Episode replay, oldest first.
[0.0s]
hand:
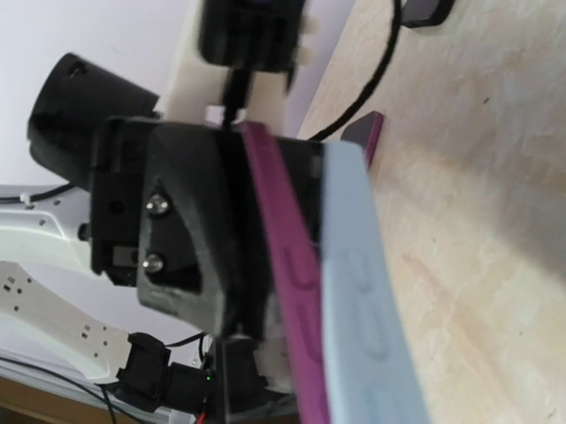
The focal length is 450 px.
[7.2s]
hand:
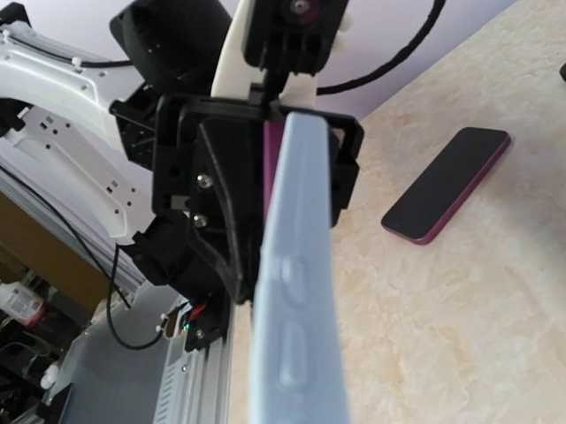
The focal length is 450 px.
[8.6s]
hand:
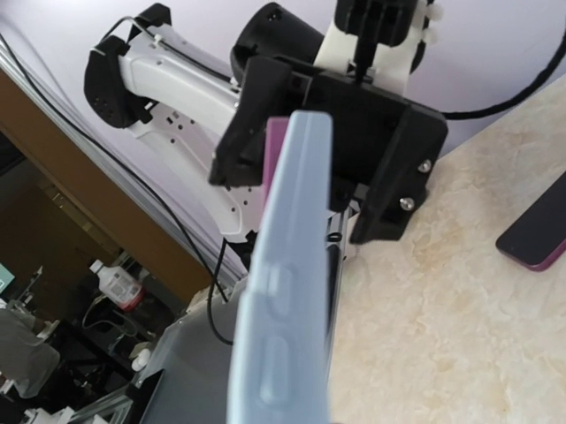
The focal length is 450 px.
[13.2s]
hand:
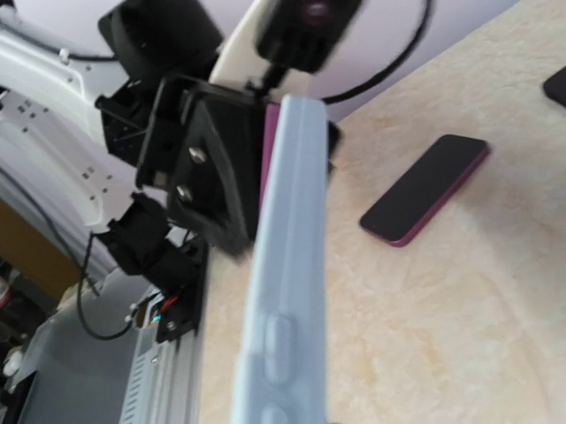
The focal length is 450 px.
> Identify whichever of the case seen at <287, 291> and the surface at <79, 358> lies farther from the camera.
surface at <79, 358>
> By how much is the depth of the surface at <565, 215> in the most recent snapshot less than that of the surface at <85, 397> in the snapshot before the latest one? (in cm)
277.9
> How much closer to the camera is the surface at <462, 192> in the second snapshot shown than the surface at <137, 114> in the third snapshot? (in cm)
6.2
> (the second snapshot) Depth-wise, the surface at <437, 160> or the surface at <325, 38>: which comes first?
surface at <325, 38>
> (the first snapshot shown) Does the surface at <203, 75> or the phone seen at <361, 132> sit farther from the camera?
phone seen at <361, 132>
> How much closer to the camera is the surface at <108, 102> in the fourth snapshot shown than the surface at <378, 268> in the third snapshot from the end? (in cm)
9.7
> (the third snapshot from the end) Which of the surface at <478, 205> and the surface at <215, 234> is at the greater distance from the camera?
surface at <478, 205>
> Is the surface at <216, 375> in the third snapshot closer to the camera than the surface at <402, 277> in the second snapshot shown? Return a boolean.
False
